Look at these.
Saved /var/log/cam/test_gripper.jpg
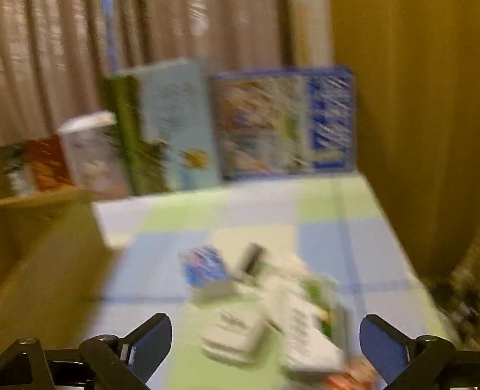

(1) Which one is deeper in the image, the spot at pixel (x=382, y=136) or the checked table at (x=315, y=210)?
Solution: the spot at pixel (x=382, y=136)
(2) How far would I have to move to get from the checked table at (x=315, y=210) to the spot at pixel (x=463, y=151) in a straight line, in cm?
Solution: 50.9 centimeters
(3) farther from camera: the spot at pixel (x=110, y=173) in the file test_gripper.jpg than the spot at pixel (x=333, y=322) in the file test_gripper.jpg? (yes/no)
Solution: yes
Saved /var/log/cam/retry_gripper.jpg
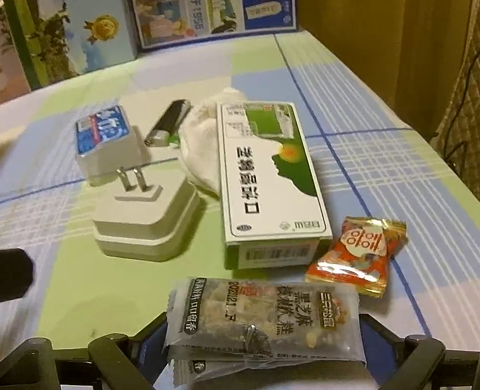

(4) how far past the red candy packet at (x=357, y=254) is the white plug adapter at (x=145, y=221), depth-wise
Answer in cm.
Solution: 3.5 centimeters
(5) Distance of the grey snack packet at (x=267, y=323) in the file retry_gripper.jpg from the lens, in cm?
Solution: 11.9 centimeters
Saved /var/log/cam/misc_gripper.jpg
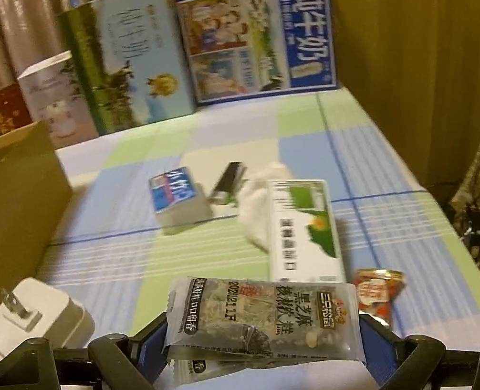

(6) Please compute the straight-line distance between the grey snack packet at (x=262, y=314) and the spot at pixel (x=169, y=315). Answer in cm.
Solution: 3.3 centimeters
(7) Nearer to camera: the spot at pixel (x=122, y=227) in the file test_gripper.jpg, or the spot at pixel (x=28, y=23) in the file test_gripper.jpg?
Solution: the spot at pixel (x=122, y=227) in the file test_gripper.jpg
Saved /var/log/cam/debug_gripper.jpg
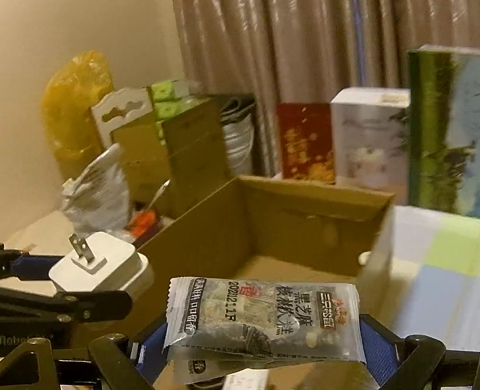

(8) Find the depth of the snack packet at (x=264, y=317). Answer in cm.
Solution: 12.0 centimeters
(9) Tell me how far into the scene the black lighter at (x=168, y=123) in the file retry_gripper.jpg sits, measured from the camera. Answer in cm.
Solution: 35.2 centimeters
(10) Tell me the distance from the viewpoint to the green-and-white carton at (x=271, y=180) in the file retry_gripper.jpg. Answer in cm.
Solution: 20.3 centimeters
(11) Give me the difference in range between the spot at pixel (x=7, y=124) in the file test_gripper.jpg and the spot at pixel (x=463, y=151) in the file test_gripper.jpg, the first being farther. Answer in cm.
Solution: 92.1 centimeters
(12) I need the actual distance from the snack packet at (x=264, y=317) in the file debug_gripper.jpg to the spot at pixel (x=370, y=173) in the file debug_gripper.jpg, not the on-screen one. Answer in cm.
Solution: 53.2 centimeters
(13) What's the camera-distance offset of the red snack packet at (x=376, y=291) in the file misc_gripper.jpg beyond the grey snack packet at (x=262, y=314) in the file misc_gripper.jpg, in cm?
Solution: 13.2 centimeters
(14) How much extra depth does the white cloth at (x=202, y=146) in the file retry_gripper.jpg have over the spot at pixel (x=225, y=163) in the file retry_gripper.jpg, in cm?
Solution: 4.9 centimeters
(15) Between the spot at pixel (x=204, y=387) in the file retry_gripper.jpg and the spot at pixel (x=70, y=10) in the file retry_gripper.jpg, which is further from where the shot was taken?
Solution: the spot at pixel (x=70, y=10) in the file retry_gripper.jpg
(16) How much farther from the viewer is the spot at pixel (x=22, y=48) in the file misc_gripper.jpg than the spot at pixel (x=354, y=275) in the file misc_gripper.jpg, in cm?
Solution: 110.1 centimeters
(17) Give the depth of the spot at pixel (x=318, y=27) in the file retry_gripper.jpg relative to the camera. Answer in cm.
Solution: 68.1 centimeters
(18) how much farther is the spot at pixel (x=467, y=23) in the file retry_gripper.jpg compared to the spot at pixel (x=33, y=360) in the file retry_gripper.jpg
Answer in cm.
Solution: 62.1 centimeters
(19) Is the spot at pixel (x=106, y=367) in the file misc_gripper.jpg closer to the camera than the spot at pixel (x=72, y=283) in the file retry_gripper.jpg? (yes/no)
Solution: yes
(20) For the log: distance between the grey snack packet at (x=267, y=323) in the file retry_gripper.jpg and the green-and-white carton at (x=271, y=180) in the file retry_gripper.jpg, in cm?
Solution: 10.0 centimeters
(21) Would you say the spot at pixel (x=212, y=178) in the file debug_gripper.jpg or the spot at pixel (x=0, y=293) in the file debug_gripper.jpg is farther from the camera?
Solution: the spot at pixel (x=212, y=178) in the file debug_gripper.jpg
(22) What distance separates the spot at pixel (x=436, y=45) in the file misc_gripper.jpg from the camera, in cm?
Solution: 70.7 centimeters
